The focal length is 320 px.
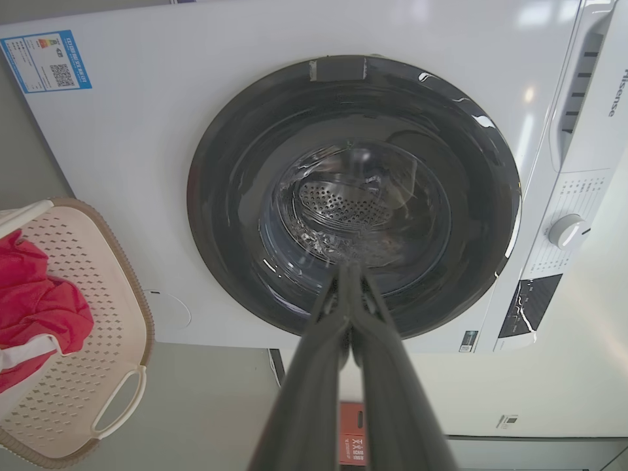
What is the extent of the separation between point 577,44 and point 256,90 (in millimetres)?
404

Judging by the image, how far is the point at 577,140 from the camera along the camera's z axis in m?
0.419

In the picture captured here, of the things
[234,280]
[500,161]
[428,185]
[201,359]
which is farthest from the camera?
[201,359]

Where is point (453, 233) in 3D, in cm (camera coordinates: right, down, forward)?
(22.7, -0.3, 50.7)

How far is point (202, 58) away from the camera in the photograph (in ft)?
1.435

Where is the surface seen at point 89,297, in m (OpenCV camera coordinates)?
(-0.364, 0.102, 0.558)

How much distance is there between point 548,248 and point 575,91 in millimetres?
255

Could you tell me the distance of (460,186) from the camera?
45.6 centimetres

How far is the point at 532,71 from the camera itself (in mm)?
383

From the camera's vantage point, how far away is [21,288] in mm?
468

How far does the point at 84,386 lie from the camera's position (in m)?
0.511

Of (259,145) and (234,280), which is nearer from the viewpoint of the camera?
(259,145)

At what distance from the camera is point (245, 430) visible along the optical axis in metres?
1.263

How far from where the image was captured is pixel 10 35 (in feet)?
1.548

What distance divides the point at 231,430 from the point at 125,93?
1.133m

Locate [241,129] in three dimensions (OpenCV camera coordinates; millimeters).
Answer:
(-95, -141, 450)

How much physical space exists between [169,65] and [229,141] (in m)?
0.121

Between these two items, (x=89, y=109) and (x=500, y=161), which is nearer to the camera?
(x=500, y=161)

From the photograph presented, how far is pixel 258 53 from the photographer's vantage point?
421 mm

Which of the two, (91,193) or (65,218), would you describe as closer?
(65,218)

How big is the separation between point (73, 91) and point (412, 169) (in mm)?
502

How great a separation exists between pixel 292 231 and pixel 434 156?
28.2cm

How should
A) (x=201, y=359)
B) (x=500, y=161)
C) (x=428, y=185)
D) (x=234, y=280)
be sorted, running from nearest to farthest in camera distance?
(x=500, y=161), (x=428, y=185), (x=234, y=280), (x=201, y=359)
